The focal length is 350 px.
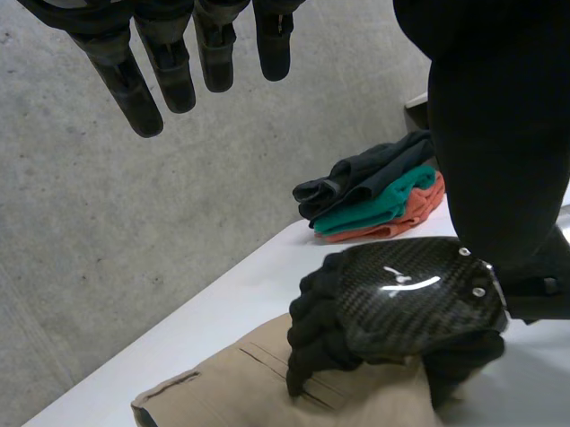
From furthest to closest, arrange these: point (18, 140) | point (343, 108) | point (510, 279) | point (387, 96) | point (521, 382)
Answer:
point (387, 96)
point (343, 108)
point (18, 140)
point (521, 382)
point (510, 279)

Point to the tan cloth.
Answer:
(223,383)

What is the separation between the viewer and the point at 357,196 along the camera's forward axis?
61.7 centimetres

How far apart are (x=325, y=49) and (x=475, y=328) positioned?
1235 mm

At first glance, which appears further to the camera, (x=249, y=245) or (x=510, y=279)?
(x=249, y=245)

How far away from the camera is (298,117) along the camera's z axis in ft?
3.63

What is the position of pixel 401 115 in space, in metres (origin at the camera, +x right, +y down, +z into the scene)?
(0.548, -0.462, 1.651)

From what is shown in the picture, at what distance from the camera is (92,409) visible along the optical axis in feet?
1.60

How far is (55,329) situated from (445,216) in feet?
2.27

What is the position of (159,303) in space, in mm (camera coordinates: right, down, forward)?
(-256, 184, 717)

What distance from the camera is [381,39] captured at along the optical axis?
5.198ft

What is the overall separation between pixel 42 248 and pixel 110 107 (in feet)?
0.98

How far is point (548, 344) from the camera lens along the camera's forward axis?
0.29 meters

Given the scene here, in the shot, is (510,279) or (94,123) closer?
(510,279)

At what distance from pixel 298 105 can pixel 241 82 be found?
0.745 ft

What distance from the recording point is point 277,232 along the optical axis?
981mm

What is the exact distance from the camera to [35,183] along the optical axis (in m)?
0.59

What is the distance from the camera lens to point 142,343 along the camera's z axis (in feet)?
2.11
